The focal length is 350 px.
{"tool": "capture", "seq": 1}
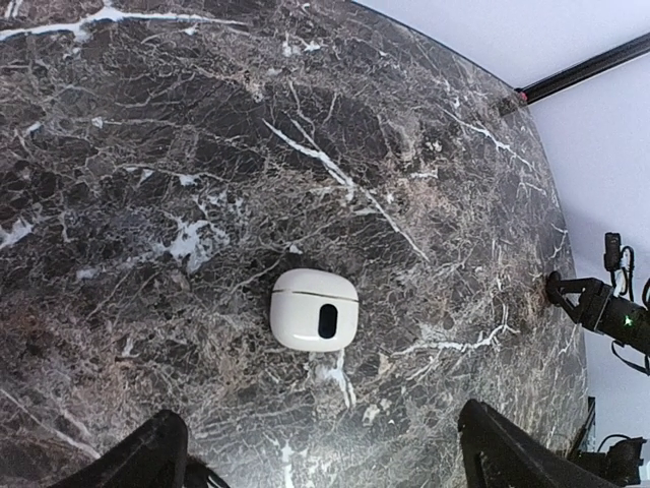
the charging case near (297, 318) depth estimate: 18 cm.
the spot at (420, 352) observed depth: 25 cm.
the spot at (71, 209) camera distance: 14 cm.
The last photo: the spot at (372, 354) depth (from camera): 23 cm.
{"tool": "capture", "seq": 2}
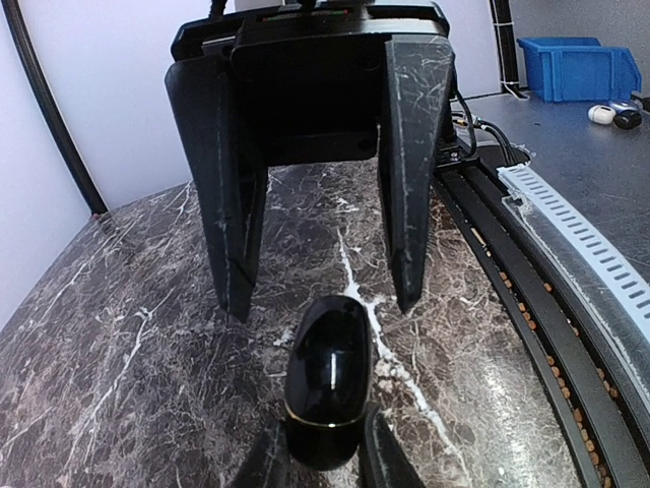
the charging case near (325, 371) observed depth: 8 cm.
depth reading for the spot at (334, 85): 11 cm.
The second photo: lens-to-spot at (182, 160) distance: 73 cm.
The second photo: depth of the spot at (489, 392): 18 cm.
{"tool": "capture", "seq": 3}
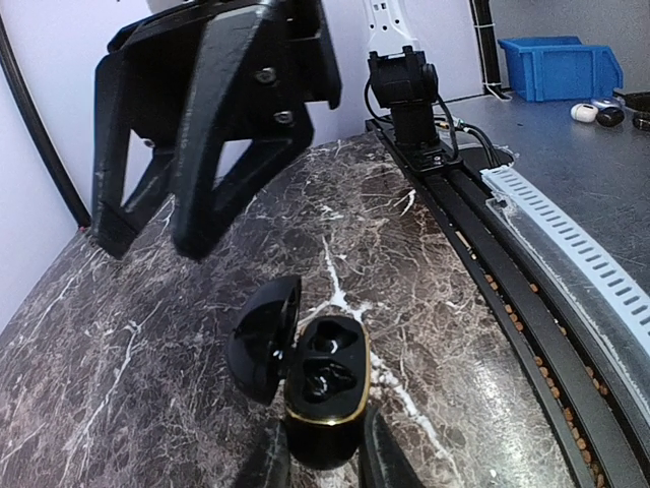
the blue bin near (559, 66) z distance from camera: 49 cm.
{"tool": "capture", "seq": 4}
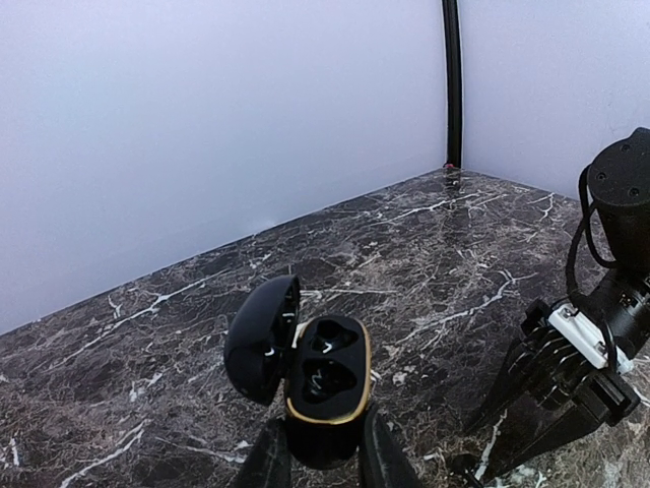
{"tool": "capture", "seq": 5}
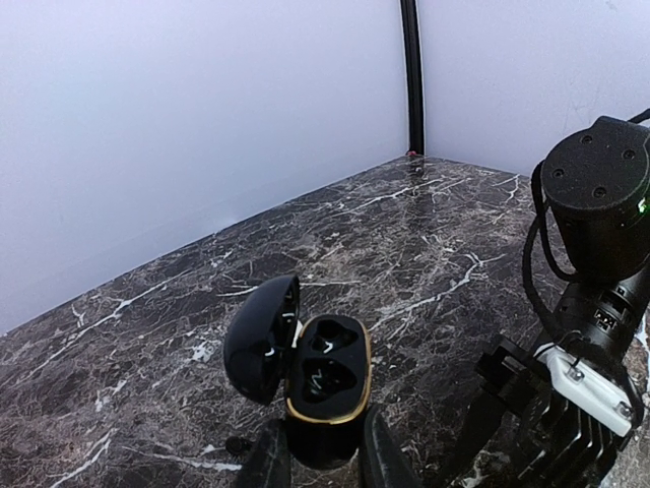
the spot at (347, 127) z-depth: 74 cm.
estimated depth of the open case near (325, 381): 9 cm.
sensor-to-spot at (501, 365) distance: 15 cm.
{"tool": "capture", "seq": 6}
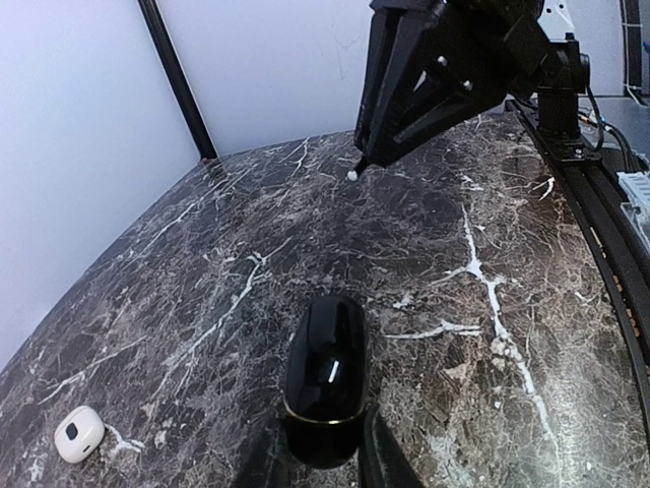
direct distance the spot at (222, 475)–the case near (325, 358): 17 cm.
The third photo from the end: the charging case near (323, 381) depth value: 9 cm.
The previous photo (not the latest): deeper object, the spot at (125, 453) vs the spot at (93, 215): The spot at (93, 215).
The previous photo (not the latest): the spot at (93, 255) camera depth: 46 cm.
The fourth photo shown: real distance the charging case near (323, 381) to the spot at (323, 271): 37 cm.
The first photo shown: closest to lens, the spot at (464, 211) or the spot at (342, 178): The spot at (342, 178).
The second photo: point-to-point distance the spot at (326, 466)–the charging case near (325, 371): 3 cm.
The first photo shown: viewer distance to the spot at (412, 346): 25 cm.
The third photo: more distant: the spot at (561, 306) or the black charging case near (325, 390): The spot at (561, 306).
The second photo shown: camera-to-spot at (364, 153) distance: 14 cm.
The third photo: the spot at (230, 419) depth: 22 cm.
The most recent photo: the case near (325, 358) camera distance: 8 cm.
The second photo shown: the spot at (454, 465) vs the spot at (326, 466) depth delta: 7 cm.
